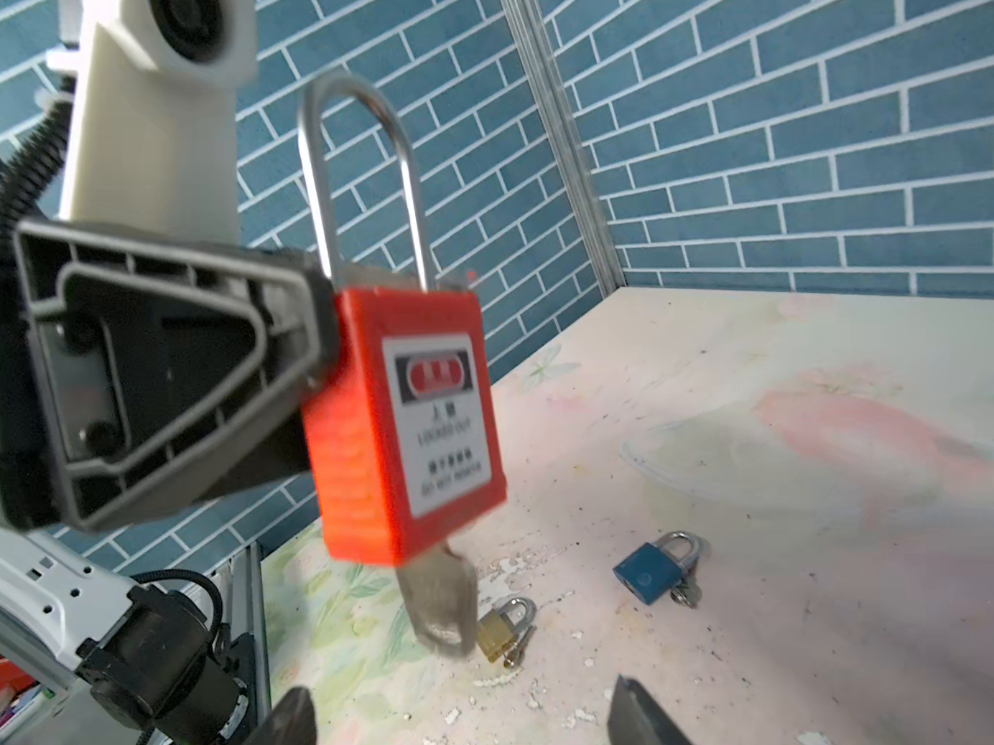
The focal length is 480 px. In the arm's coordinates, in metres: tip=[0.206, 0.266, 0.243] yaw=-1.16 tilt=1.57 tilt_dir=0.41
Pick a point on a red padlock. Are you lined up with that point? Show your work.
Red padlock: pixel (403, 426)
Going straight down, the gripper lands: below the picture
Error right in the picture ≈ 0.013 m
Error up in the picture ≈ 0.018 m
Picture right, in the arm's axes = (cos(yaw), sin(yaw)) = (cos(-1.16), sin(-1.16)) = (0.399, -0.917)
Picture up, in the arm's axes = (-sin(yaw), cos(yaw)) = (0.917, 0.399)
Move = error right * picture right + error up * picture up = 0.013 * (0.399, -0.917) + 0.018 * (0.917, 0.399) = (0.022, -0.005) m
Target = tip + move = (0.206, 0.266) + (0.022, -0.005) = (0.228, 0.261) m
Length of the move = sqrt(0.022^2 + (-0.005)^2) = 0.023 m
Lined up (within 0.02 m)? 0.023 >= 0.02, so no
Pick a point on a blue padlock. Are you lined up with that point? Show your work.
Blue padlock: pixel (653, 572)
Going straight down, the gripper lands: below the picture
Error right in the picture ≈ 0.063 m
Error up in the picture ≈ 0.212 m
Picture right, in the arm's axes = (cos(yaw), sin(yaw)) = (cos(-1.16), sin(-1.16)) = (0.399, -0.917)
Picture up, in the arm's axes = (-sin(yaw), cos(yaw)) = (0.917, 0.399)
Move = error right * picture right + error up * picture up = 0.063 * (0.399, -0.917) + 0.212 * (0.917, 0.399) = (0.220, 0.027) m
Target = tip + move = (0.206, 0.266) + (0.220, 0.027) = (0.426, 0.293) m
Length of the move = sqrt(0.220^2 + 0.027^2) = 0.222 m
Lined up (within 0.02 m)? 0.222 >= 0.02, so no
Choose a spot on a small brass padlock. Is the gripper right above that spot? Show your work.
Small brass padlock: pixel (500, 627)
Going straight down, the gripper lands: below the picture
Error right in the picture ≈ -0.063 m
Error up in the picture ≈ 0.219 m
Picture right, in the arm's axes = (cos(yaw), sin(yaw)) = (cos(-1.16), sin(-1.16)) = (0.399, -0.917)
Picture up, in the arm's axes = (-sin(yaw), cos(yaw)) = (0.917, 0.399)
Move = error right * picture right + error up * picture up = -0.063 * (0.399, -0.917) + 0.219 * (0.917, 0.399) = (0.176, 0.145) m
Target = tip + move = (0.206, 0.266) + (0.176, 0.145) = (0.382, 0.411) m
Length of the move = sqrt(0.176^2 + 0.145^2) = 0.228 m
Lined up (within 0.02 m)? 0.228 >= 0.02, so no
